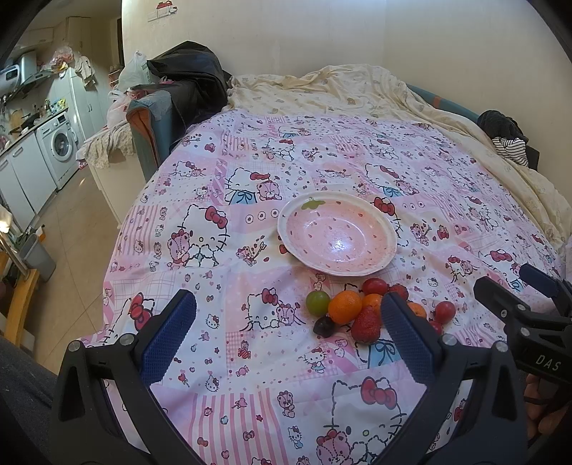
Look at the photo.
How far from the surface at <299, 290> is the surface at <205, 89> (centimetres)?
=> 114.2 cm.
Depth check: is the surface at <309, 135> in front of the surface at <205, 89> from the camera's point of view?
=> Yes.
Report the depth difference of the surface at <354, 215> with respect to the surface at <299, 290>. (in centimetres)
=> 11.9 cm.
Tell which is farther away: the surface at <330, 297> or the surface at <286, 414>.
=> The surface at <330, 297>.
